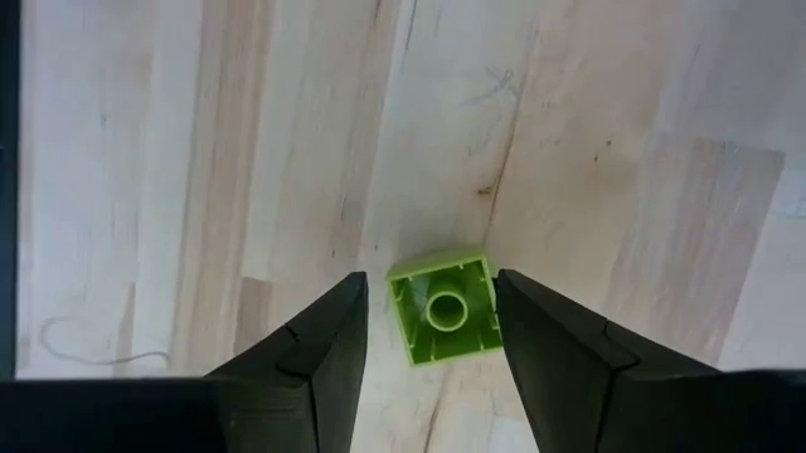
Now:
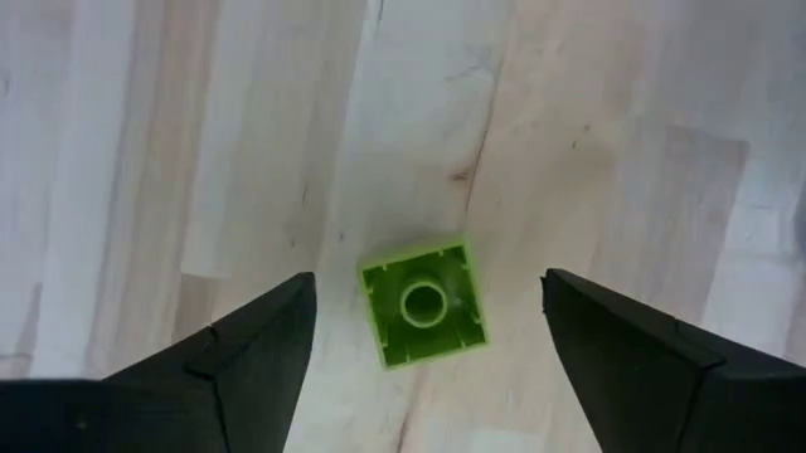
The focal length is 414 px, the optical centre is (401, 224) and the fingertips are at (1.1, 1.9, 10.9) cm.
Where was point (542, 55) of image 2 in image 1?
[563, 75]
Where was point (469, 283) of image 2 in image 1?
[487, 293]
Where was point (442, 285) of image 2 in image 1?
[463, 294]
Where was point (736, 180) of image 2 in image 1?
[770, 189]
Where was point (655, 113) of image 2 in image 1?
[679, 128]
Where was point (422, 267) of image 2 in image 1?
[445, 278]
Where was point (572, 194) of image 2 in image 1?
[593, 206]
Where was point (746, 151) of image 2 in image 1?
[781, 160]
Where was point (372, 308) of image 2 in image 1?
[400, 314]
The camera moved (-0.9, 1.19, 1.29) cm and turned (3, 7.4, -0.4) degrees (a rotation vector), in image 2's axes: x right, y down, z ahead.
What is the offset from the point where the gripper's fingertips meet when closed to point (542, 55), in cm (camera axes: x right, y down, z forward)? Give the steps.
Match in image 1: (563, 75)
Lens distortion: small
Without the rotation = (563, 75) rotated by (-3, -7.4, 0.4) degrees = (503, 105)
Parallax in y = 105 - 55 = 50 px
Pixels from centre = 105 - 224 = -119 px
Depth = (focal length * move down - pixels from centre * move ahead) / parallax = (414 * 1.19 - (-119) * 1.29) / 50 = (492.66 - (-153.51)) / 50 = 646.17 / 50 = 12.9 cm
Right of the camera = (x - centre x) * depth / focal length = (542 - 401) * 12.9 / 414 = 4.4 cm
Down from the camera = (y - centre y) * depth / focal length = (55 - 224) * 12.9 / 414 = -5.3 cm
From the fingertips = (right, down, depth) - fingertips = (4.4, -5.3, 12.9) - (1.1, 1.9, 10.9) = (3.3, -7.2, 2.0) cm
Is that point where the fingertips would close? no
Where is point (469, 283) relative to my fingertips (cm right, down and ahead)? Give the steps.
Match in image 1: (487, 293)
Lens distortion: small
Without the rotation = (487, 293) rotated by (-3, -7.4, 0.4) degrees = (432, 314)
Parallax in x = 432 - 469 = -37 px
Pixels from centre = 432 - 401 = 31 px
Depth = (focal length * move right - pixels from centre * move ahead) / parallax = (414 * (-0.9) - 31 * 1.29) / (-37) = (-372.6 - 39.99) / (-37) = -412.59 / (-37) = 11.2 cm
Right of the camera = (x - centre x) * depth / focal length = (469 - 401) * 11.2 / 414 = 1.8 cm
Down from the camera = (y - centre y) * depth / focal length = (283 - 224) * 11.2 / 414 = 1.6 cm
From the fingertips = (right, down, depth) - fingertips = (1.8, 1.6, 11.2) - (1.1, 1.9, 10.9) = (0.7, -0.3, 0.3) cm
Is that point where the fingertips would close? yes
